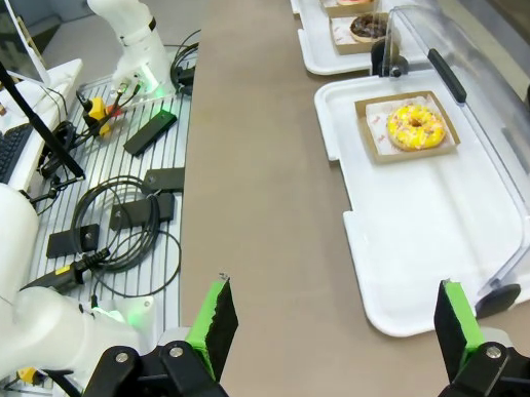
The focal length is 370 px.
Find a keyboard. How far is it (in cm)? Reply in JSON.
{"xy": [4, 146], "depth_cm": 83.5}
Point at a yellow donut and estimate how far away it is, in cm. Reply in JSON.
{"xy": [415, 129], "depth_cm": 57.3}
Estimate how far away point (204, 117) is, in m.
0.692
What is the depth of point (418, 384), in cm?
38.4
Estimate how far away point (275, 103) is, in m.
0.692
